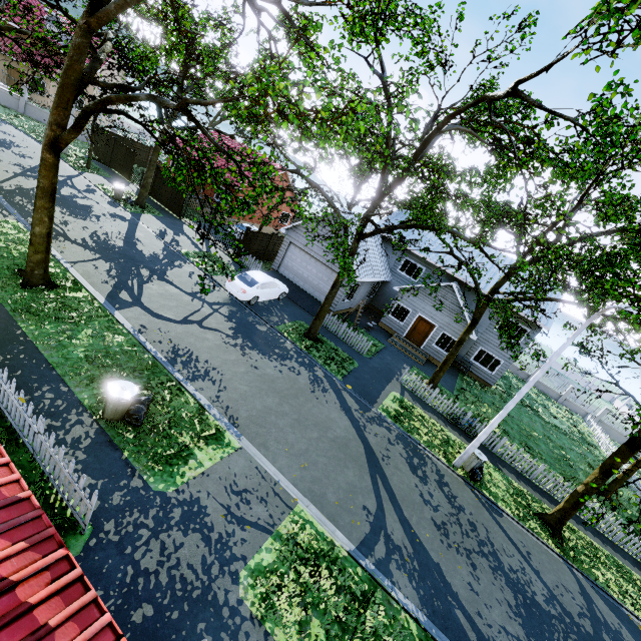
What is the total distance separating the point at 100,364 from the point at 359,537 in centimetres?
904

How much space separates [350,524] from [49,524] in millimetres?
7978

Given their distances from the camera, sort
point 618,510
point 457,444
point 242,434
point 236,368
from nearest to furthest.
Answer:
1. point 242,434
2. point 236,368
3. point 457,444
4. point 618,510

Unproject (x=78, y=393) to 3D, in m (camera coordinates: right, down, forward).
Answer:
(-6.35, 1.91, 8.41)

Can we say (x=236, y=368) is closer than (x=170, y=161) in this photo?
Yes

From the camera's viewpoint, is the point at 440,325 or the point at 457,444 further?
the point at 440,325

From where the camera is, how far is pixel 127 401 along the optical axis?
797cm

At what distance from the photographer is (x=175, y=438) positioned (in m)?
8.71

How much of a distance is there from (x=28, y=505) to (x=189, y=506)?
4.93m

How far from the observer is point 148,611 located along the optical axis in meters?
5.54

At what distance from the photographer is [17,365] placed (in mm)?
8266

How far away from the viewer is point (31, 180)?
1861 cm

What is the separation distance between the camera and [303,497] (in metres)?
9.17

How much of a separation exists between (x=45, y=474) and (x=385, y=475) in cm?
969

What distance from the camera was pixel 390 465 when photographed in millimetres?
12172

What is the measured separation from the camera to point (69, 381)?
8.60 metres

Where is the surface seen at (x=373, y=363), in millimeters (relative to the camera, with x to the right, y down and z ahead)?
(3181, 2575, 19391)

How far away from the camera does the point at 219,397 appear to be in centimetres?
1096

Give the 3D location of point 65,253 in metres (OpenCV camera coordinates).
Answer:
(-11.06, -2.89, 13.91)

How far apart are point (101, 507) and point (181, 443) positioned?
2.32 metres

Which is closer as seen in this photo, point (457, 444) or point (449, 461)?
point (449, 461)

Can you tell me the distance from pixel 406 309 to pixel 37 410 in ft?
72.6

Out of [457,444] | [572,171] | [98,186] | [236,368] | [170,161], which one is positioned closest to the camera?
[572,171]
